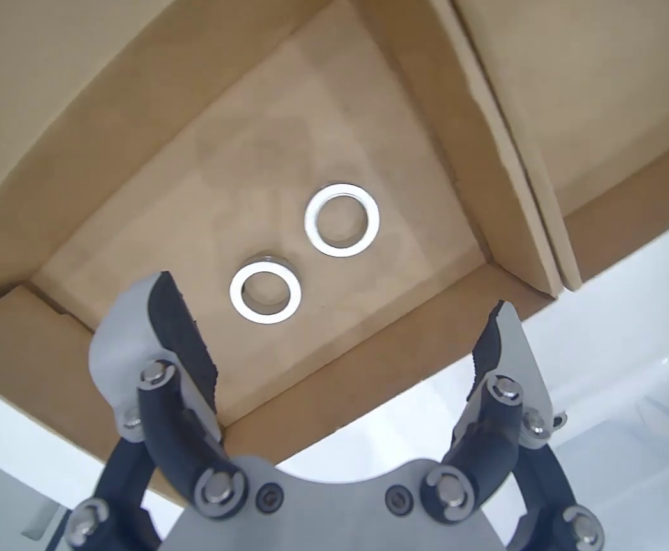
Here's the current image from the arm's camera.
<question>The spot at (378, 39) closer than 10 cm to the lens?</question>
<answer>No</answer>
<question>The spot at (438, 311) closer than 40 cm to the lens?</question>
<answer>Yes</answer>
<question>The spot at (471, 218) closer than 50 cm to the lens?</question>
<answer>Yes</answer>
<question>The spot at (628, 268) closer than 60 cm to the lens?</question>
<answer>Yes</answer>
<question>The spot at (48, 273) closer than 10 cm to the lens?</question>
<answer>No</answer>
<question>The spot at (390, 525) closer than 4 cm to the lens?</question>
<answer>No</answer>
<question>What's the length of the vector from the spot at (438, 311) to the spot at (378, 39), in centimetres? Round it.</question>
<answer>18 cm</answer>
